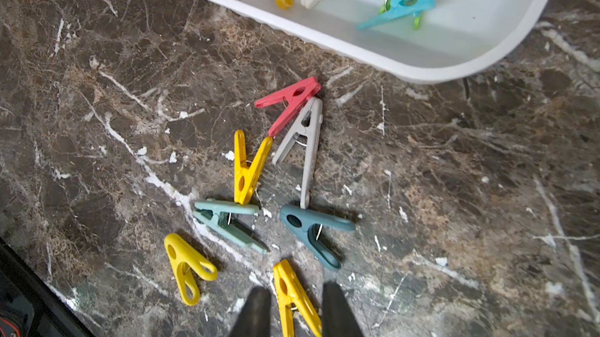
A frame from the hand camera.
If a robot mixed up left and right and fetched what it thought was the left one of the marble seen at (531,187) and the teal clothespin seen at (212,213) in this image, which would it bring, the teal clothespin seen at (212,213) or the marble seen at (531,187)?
the marble
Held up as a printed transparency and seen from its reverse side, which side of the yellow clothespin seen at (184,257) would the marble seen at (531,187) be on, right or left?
left
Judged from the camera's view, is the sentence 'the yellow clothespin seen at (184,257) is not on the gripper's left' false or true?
false
